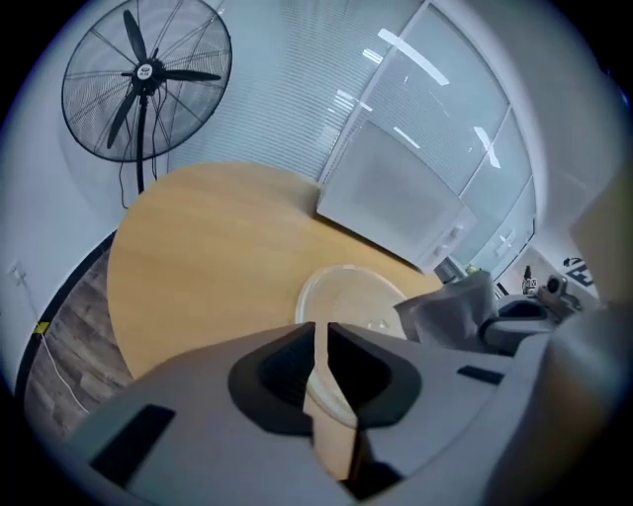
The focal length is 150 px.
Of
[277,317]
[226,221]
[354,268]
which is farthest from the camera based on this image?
[354,268]

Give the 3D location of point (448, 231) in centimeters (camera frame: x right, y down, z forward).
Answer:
(39.0, -6.5, 36.2)

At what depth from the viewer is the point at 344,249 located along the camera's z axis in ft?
1.117

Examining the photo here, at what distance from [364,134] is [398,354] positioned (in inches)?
14.28

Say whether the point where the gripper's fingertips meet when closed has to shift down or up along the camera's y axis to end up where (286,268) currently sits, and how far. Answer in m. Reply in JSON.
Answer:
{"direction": "up", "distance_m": 0.031}

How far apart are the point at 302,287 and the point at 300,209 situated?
0.252 metres

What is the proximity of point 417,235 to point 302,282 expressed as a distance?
36.5cm

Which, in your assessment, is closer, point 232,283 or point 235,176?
point 232,283

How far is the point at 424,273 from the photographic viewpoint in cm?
48.9

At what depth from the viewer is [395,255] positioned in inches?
18.29

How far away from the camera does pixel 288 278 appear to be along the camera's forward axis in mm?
207

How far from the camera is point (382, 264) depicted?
37.5 cm

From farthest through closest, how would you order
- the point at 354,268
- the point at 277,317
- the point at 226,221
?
the point at 354,268
the point at 226,221
the point at 277,317

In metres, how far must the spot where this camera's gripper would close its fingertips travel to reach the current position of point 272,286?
0.102

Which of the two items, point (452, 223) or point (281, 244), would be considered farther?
point (452, 223)

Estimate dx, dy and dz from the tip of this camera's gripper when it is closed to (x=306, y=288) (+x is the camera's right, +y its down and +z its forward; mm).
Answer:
(-25, -5, 94)

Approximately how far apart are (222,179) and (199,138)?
0.746m

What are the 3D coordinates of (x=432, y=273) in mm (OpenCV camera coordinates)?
(483, 85, 538)

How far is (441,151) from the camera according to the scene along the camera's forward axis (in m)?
0.733

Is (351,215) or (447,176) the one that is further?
(447,176)

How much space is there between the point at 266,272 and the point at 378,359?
0.171 m

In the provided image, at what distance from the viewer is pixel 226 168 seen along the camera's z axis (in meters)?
0.400

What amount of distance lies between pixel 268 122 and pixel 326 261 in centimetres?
87.2

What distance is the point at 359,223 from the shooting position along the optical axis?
380mm

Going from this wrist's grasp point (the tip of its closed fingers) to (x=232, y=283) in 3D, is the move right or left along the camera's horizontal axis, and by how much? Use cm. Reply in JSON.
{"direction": "left", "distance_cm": 10.9}

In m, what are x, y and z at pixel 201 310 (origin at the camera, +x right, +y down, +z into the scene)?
(-0.116, 0.058, 0.121)

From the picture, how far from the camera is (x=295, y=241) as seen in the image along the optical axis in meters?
0.277
